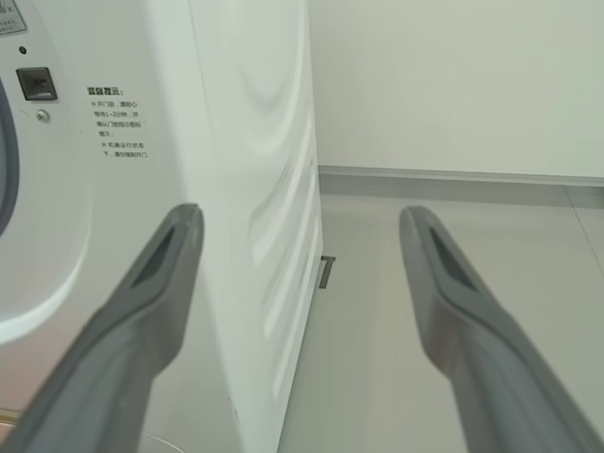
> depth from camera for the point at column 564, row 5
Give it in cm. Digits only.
81
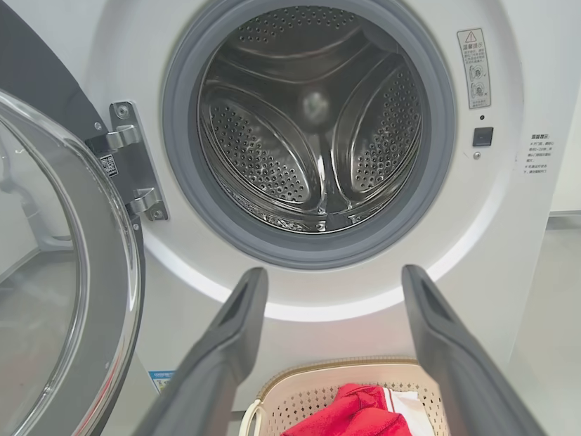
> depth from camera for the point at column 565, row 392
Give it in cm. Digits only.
65
